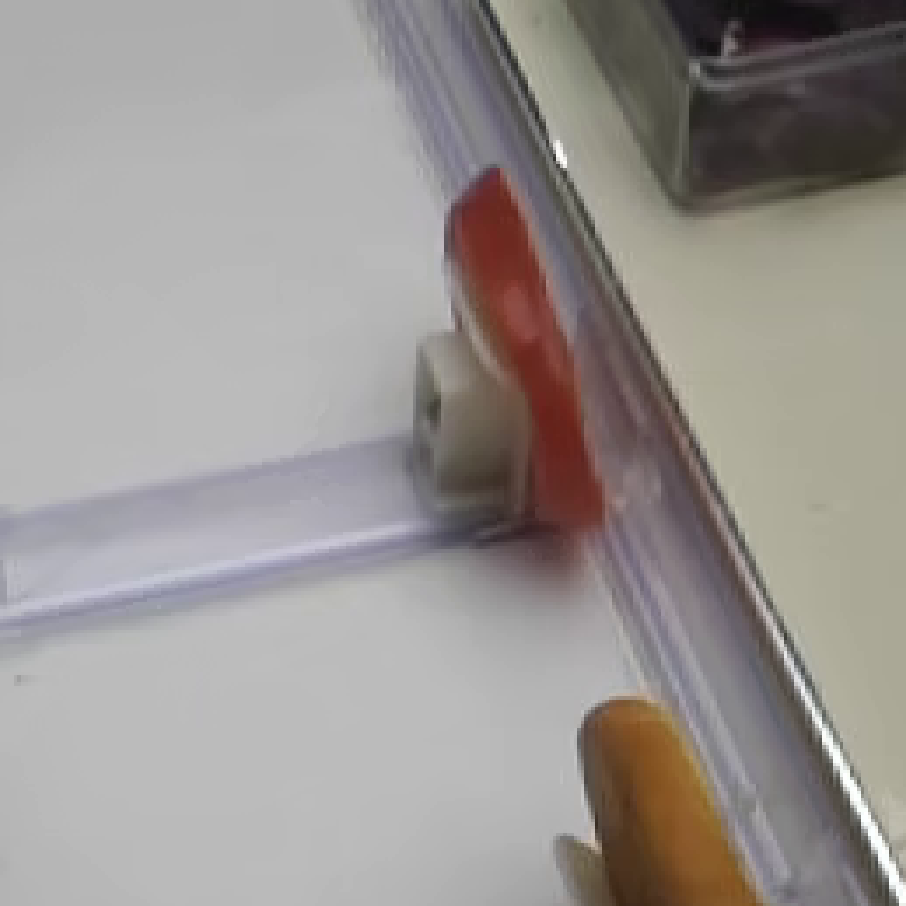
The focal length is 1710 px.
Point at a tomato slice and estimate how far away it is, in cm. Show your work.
Location: (491, 239)
Edges: (471, 187), (581, 526)
Apparent span = √((581 − 471)² + (526 − 187)²) = 356 px
Physical span ≈ 7.9 cm
Depth = focal length × physical span / apparent span = 1710 × 7.9 / 356 = 37.9 cm
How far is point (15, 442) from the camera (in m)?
0.424
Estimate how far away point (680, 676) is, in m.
0.376
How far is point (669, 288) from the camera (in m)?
0.438
